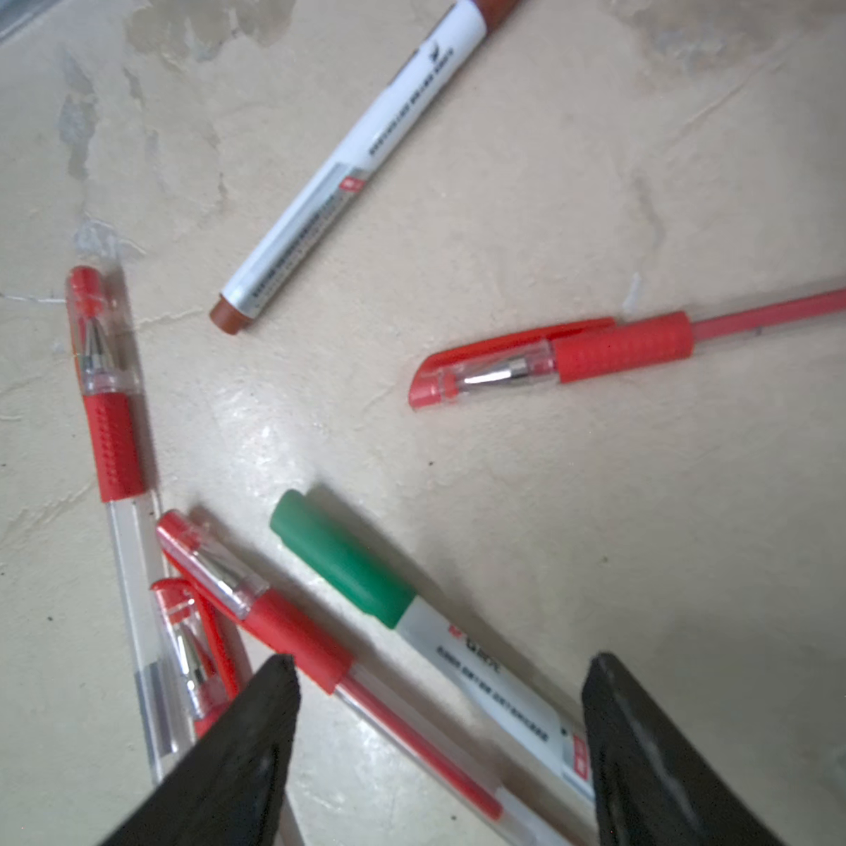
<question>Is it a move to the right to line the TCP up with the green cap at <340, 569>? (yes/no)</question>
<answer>no</answer>
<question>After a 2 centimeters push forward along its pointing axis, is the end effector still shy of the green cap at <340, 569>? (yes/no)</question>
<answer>yes</answer>
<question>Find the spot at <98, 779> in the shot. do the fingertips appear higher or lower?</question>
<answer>higher</answer>
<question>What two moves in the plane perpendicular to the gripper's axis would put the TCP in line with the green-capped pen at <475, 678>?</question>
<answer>right: 0.8 centimeters, down: 2.1 centimeters</answer>
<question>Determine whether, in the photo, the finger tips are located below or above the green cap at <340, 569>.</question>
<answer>below</answer>
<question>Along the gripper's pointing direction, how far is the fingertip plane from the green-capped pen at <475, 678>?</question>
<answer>approximately 1.8 centimeters</answer>
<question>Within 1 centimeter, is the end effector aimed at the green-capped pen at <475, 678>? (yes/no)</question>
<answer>no</answer>
